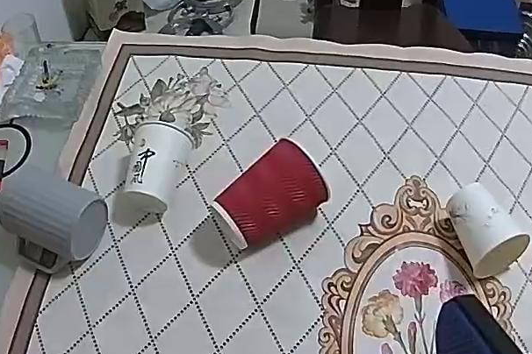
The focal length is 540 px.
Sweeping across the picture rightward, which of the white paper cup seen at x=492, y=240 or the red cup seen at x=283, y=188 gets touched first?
the red cup
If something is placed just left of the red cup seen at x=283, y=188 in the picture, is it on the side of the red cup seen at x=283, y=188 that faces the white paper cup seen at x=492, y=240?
no
